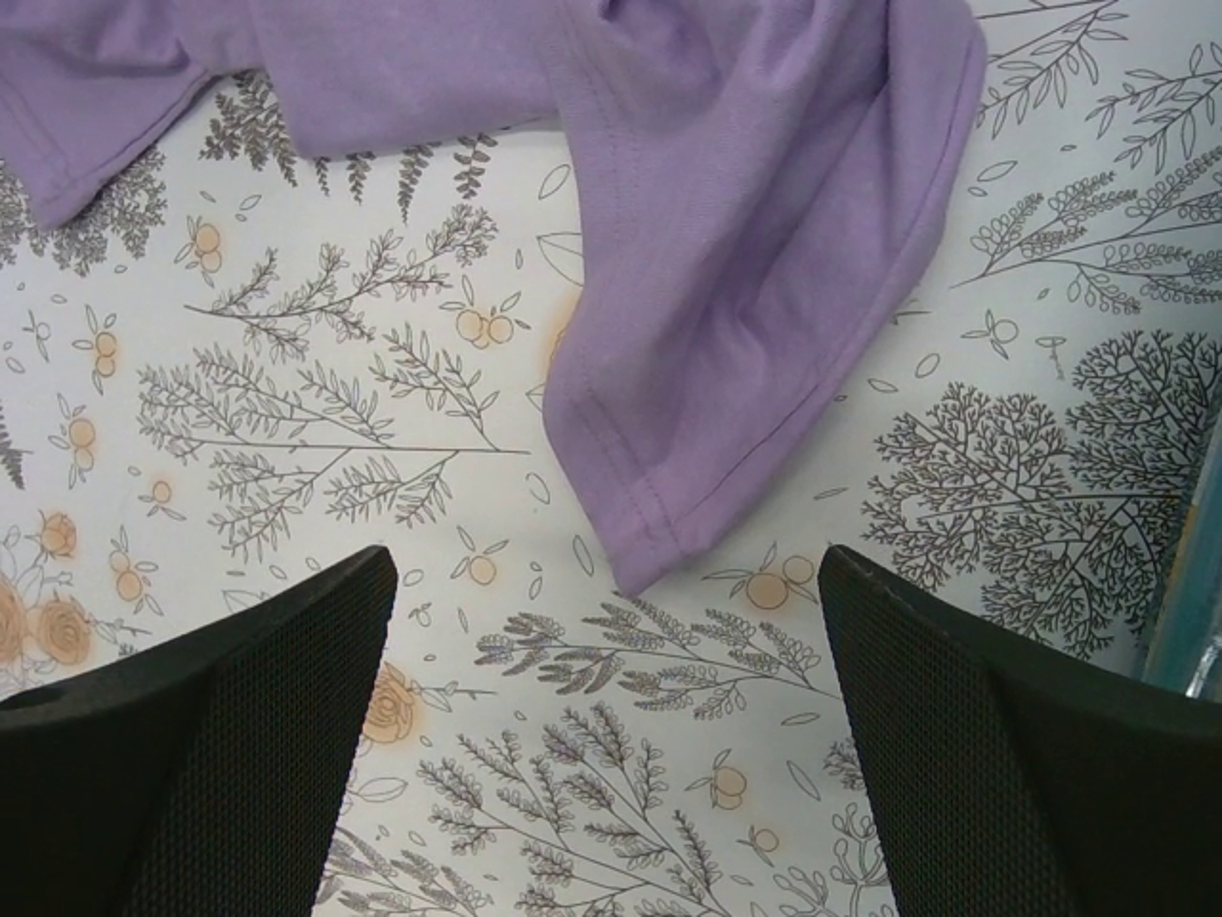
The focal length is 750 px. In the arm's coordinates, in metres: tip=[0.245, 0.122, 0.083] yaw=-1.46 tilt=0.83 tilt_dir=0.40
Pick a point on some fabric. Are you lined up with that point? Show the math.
Fabric: pixel (770, 144)
Going straight down, the gripper lands at: (670, 520)
Gap right in the picture ≈ 0.029 m
Gap up in the picture ≈ 0.085 m
Picture right, in the arm's axes = (cos(yaw), sin(yaw)) = (cos(-1.46), sin(-1.46)) = (0.111, -0.994)
Picture up, in the arm's axes = (-sin(yaw), cos(yaw)) = (0.994, 0.111)
Move = gap right · picture right + gap up · picture up = 0.029 · (0.111, -0.994) + 0.085 · (0.994, 0.111) = (0.088, -0.019) m
Goal = tip + move = (0.245, 0.122) + (0.088, -0.019) = (0.333, 0.103) m
Distance to move = √(0.088² + (-0.019)²) = 0.090 m
Lined up (within 0.02 m)? 0.090 ≥ 0.02, so no
